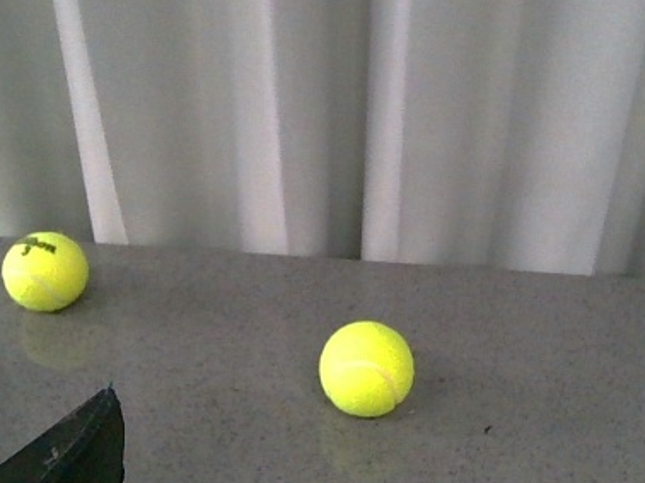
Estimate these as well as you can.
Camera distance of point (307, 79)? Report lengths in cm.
It's roughly 60.5 cm from the lens.

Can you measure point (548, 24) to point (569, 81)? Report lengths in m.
Just about 0.052 m.

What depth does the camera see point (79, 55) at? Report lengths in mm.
Depth: 595 mm.

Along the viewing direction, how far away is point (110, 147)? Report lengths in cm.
Depth: 64.2 cm.

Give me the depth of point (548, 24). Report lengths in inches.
22.5 in from the camera.

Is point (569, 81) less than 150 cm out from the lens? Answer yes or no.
Yes.

